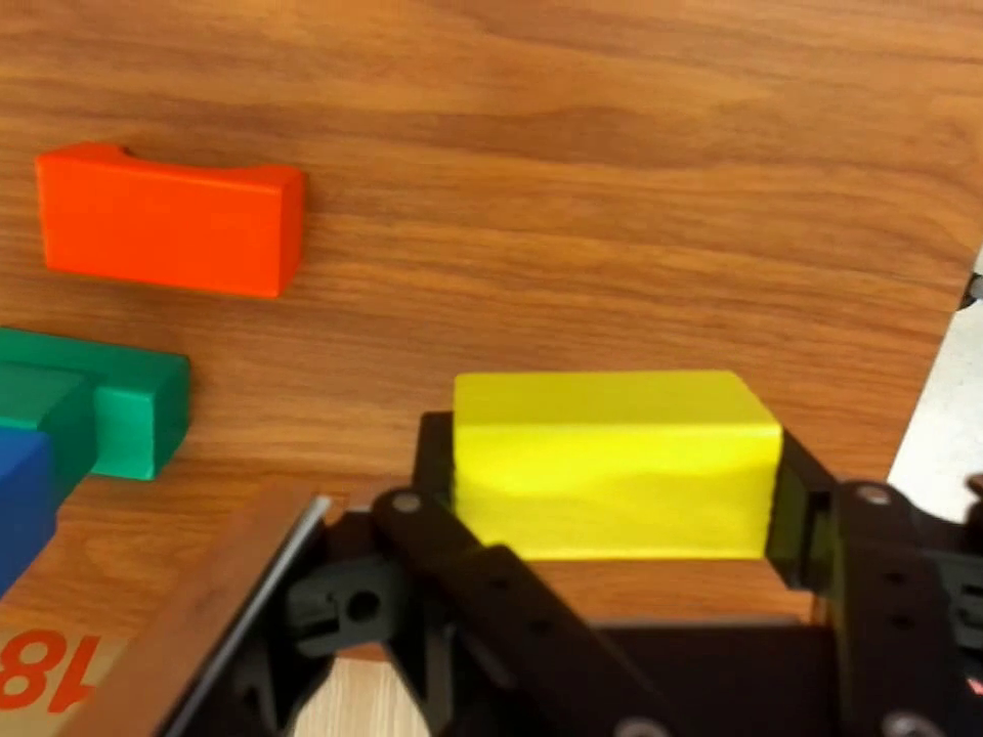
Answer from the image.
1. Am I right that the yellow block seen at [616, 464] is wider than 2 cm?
Yes.
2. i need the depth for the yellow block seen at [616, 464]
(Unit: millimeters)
141 mm.
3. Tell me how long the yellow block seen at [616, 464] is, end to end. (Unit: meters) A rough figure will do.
0.06 m.
